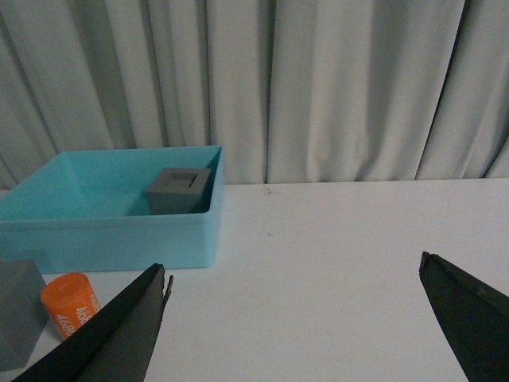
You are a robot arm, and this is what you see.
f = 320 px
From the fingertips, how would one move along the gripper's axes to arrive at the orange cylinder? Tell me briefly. 0.200m to the left, 0.197m down and 0.151m forward to reach the orange cylinder.
